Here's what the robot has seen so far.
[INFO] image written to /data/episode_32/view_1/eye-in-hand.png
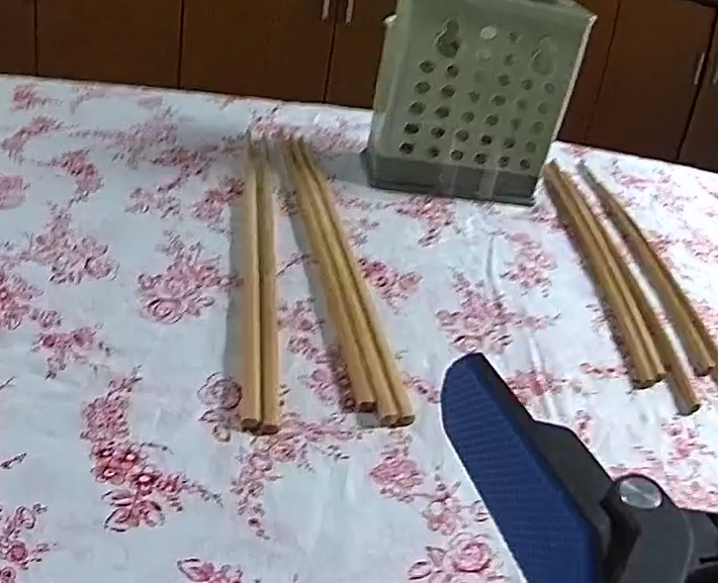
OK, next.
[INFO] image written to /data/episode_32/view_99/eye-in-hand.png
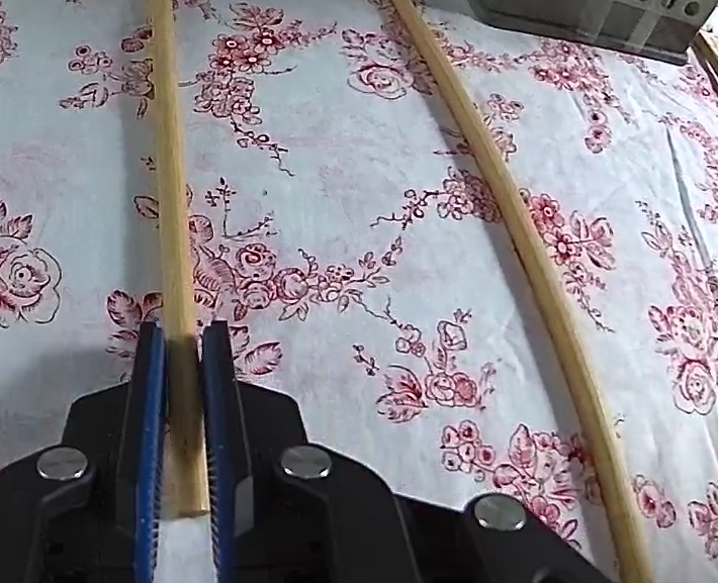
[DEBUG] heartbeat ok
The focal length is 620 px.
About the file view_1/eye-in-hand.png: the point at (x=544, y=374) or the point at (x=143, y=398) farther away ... the point at (x=544, y=374)
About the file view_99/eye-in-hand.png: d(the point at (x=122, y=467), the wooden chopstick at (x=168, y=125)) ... 10.3 centimetres
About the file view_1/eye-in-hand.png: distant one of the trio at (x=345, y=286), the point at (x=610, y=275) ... the point at (x=610, y=275)
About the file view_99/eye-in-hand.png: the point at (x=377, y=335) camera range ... 14.4 centimetres
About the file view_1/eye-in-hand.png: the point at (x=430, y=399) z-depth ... 26.8 centimetres
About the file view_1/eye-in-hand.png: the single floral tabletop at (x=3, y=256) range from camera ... 27.1 centimetres
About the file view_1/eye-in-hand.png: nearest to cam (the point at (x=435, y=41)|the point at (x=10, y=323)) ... the point at (x=10, y=323)
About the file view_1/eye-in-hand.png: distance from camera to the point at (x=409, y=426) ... 25.2 centimetres
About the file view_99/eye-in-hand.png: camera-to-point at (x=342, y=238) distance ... 15.4 centimetres
